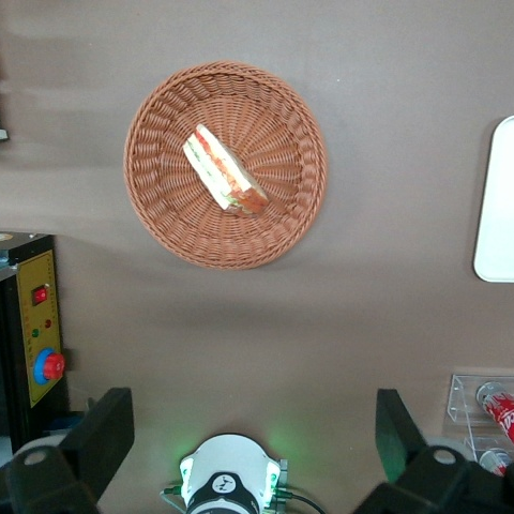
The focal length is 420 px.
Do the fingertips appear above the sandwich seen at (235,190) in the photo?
no
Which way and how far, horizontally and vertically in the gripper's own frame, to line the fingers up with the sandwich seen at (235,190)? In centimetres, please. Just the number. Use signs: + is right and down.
-5.5, -8.2
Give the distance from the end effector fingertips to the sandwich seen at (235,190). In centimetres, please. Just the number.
40.2
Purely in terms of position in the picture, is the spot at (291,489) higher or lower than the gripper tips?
lower
